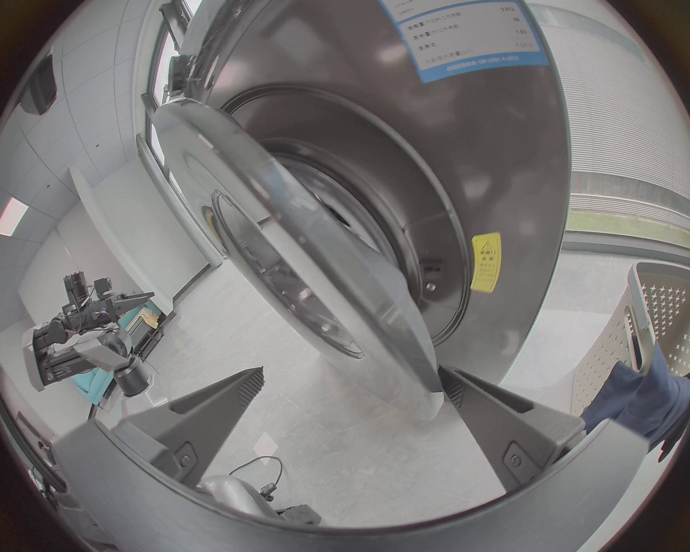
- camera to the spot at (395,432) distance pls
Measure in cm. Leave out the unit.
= 39.7
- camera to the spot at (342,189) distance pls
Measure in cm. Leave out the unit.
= 15.0
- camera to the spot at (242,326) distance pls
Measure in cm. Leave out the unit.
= 111.3
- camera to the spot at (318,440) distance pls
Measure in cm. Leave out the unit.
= 44.8
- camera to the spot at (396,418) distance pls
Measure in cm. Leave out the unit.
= 42.6
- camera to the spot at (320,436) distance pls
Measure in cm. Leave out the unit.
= 45.6
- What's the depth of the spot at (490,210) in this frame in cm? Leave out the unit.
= 9.1
